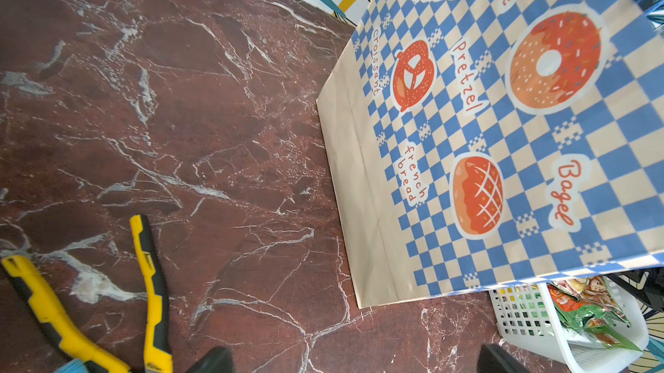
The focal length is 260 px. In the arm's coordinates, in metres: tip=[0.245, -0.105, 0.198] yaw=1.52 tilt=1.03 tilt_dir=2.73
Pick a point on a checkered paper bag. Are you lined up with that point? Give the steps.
Checkered paper bag: pixel (506, 139)
Where the gripper would land if lowered vertically: (252, 349)
Error right in the image: about 0.089 m
Error up in the image: about 0.111 m
Image right, in the arm's axes = (cos(yaw), sin(yaw)) = (cos(1.52), sin(1.52)) = (0.051, 0.999)
Image up, in the arm's axes = (-sin(yaw), cos(yaw)) = (-0.999, 0.051)
Move = error right * image right + error up * image up = 0.089 * (0.051, 0.999) + 0.111 * (-0.999, 0.051) = (-0.106, 0.095) m
New position = tip + move = (0.245, -0.105) + (-0.106, 0.095) = (0.139, -0.010) m
Length of the move = sqrt((-0.106)^2 + 0.095^2) = 0.142 m
Lined up (within 0.02 m)? 0.142 >= 0.02, so no
